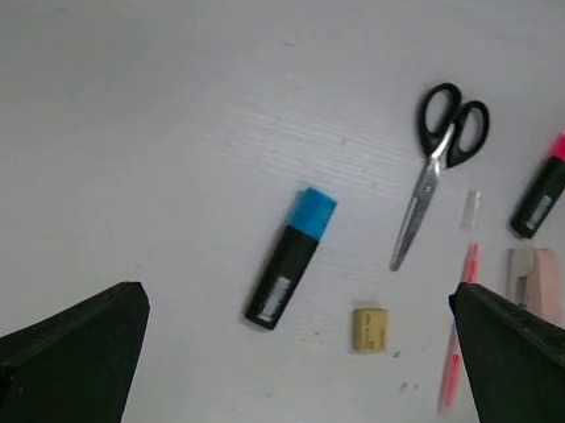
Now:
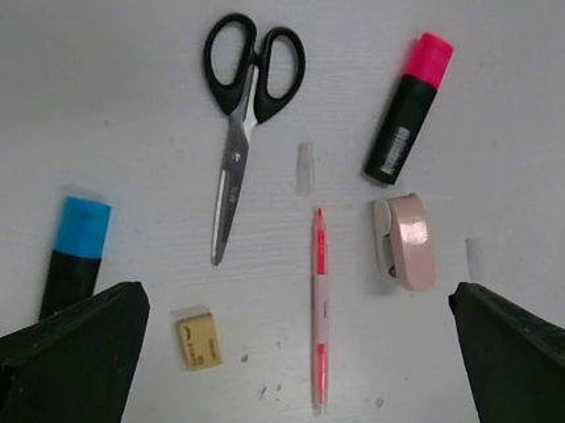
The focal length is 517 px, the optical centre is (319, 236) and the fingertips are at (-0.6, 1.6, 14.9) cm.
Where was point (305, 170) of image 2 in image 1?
[470, 212]
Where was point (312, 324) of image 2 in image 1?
[452, 338]
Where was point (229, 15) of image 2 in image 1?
[445, 83]
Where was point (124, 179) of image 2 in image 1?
[344, 187]
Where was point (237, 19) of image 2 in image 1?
[449, 88]
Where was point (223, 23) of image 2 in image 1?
[438, 88]
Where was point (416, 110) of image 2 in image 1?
[558, 184]
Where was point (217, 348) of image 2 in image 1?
[385, 338]
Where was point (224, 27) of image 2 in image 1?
[438, 91]
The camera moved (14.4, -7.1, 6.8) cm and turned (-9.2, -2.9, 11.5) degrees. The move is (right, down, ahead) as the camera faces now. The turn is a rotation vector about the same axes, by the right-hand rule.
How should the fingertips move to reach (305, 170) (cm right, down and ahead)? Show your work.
Same point in image 1: (470, 212)
Lens distortion: small
Without the rotation = (470, 212) rotated by (9.2, 2.9, -11.5) degrees = (486, 93)
Disparity in x = 486 − 305 = 181 px
Pixels from centre = 486 − 319 = 167 px
Depth = (focal length × move right − pixels from centre × move ahead) ÷ disparity = (517 × 14.4 − 167 × 6.8) ÷ 181 = (7444.8 − 1135.6) ÷ 181 = 6309.2 ÷ 181 = 34.9 cm
Right of the camera = (x − centre x) × depth ÷ focal length = (305 − 319) × 34.9 ÷ 517 = -0.9 cm
Down from the camera = (y − centre y) × depth ÷ focal length = (170 − 236) × 34.9 ÷ 517 = -4.5 cm
Offset = (right, down, depth) − fingertips = (-0.9, -4.5, 34.9) − (-0.6, 1.6, 14.9) = (-0.3, -6.1, 20.0) cm
Between the fingers? no
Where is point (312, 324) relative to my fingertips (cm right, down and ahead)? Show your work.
Same point in image 1: (452, 338)
Lens distortion: small
Without the rotation = (452, 338) rotated by (9.2, 2.9, -11.5) degrees = (488, 224)
Disparity in x = 488 − 312 = 176 px
Pixels from centre = 488 − 319 = 169 px
Depth = (focal length × move right − pixels from centre × move ahead) ÷ disparity = (517 × 14.4 − 169 × 6.8) ÷ 176 = (7444.8 − 1149.2) ÷ 176 = 6295.6 ÷ 176 = 35.8 cm
Right of the camera = (x − centre x) × depth ÷ focal length = (312 − 319) × 35.8 ÷ 517 = -0.5 cm
Down from the camera = (y − centre y) × depth ÷ focal length = (324 − 236) × 35.8 ÷ 517 = 6.1 cm
Offset = (right, down, depth) − fingertips = (-0.5, 6.1, 35.8) − (-0.6, 1.6, 14.9) = (0.1, 4.5, 20.9) cm
Between the fingers? no
